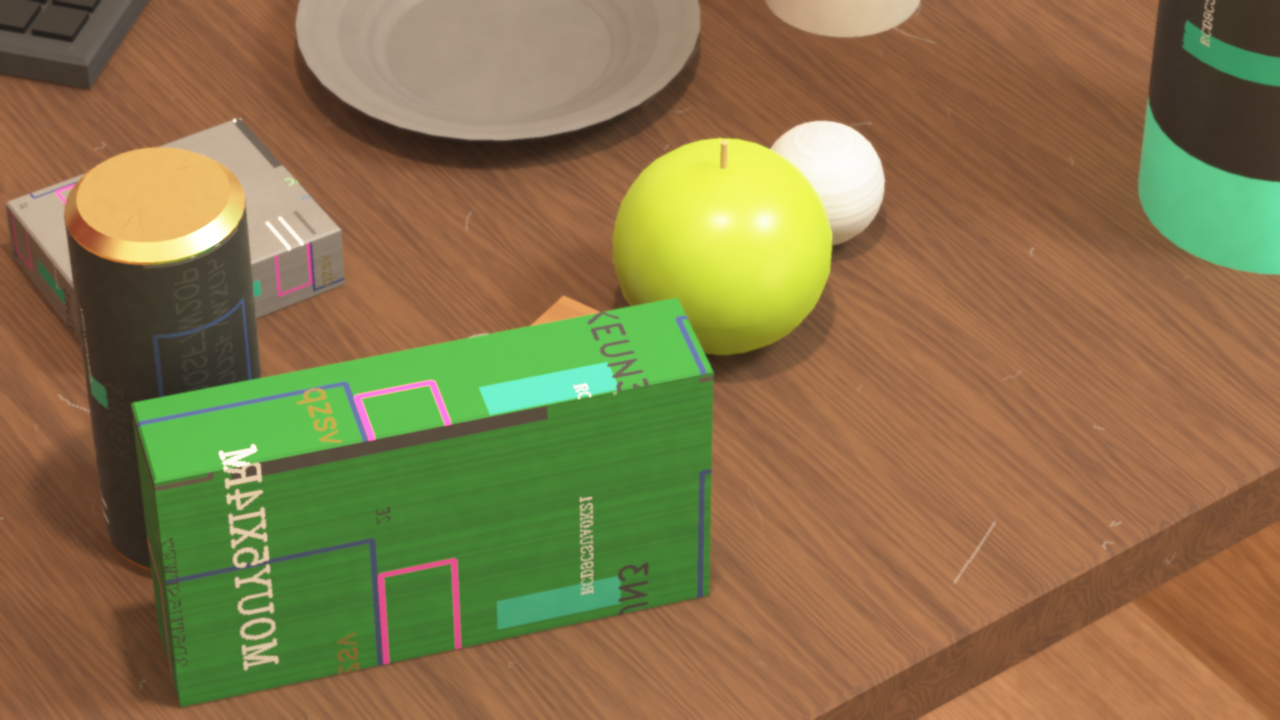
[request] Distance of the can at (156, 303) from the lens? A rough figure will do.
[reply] 1067 mm
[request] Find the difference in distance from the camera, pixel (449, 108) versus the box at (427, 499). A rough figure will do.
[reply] 245 mm
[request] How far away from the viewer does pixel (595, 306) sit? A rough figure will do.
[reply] 1243 mm
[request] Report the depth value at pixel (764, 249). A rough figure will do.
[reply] 1181 mm
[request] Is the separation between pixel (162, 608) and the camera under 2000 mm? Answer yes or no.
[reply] yes
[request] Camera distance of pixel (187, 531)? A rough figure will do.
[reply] 1056 mm
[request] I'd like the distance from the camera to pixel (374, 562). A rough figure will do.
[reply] 1086 mm
